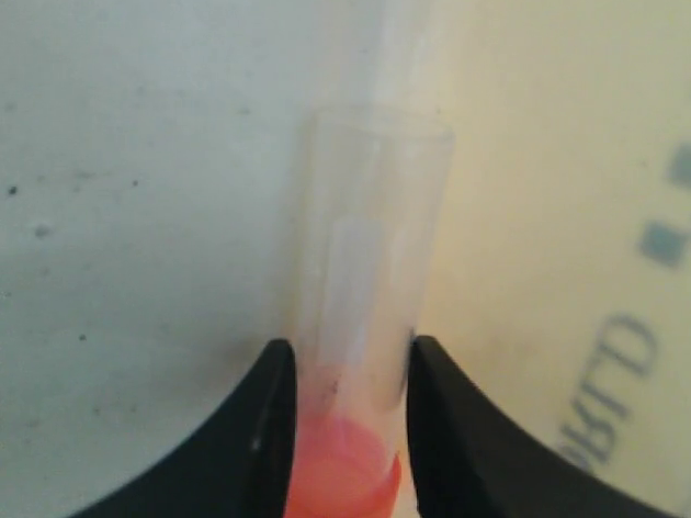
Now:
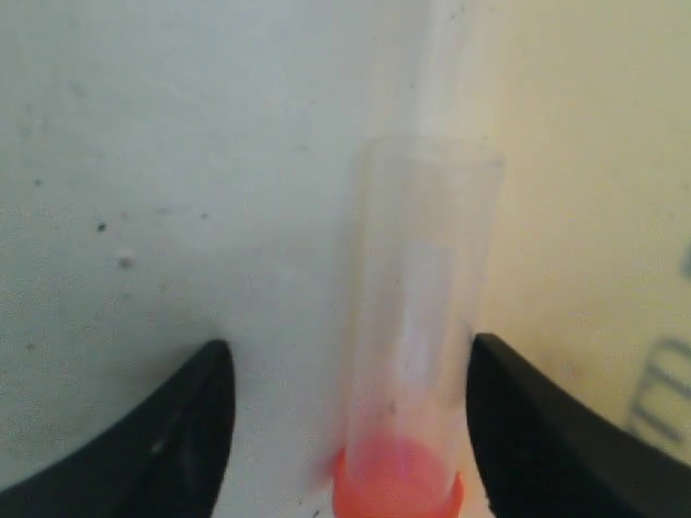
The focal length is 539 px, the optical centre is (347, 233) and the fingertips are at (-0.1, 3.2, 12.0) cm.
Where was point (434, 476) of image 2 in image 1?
[373, 457]
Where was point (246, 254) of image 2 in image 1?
[184, 226]
